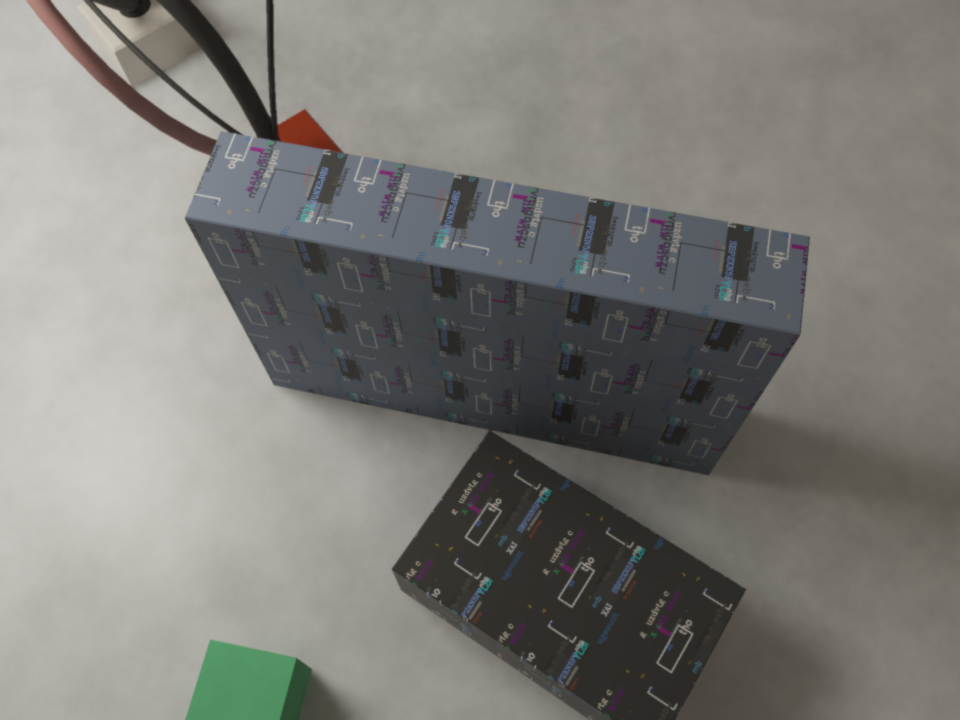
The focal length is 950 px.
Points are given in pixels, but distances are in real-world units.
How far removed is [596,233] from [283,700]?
30.0cm

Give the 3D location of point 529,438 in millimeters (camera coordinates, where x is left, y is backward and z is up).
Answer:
(-33, -630, -52)

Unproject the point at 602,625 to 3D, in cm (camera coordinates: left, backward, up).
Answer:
(-6.7, -51.8, -14.5)

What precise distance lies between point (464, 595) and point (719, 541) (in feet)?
0.578

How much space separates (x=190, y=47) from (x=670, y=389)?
49.9cm

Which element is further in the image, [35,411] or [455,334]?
[35,411]

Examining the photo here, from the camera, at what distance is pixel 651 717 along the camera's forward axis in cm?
49.8

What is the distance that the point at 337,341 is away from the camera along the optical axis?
556mm

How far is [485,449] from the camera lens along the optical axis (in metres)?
0.562

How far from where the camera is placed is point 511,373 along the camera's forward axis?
541 millimetres

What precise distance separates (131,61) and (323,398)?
32.1cm

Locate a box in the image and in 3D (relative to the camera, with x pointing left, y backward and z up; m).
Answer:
(567, 587), at (-0.049, -0.527, -0.126)

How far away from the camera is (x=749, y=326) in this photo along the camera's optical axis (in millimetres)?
434

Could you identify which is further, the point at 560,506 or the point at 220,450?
the point at 220,450

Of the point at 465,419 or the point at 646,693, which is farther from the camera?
the point at 465,419

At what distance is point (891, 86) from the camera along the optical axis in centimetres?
74.9

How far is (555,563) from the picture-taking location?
533 mm

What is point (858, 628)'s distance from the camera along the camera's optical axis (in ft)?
1.888
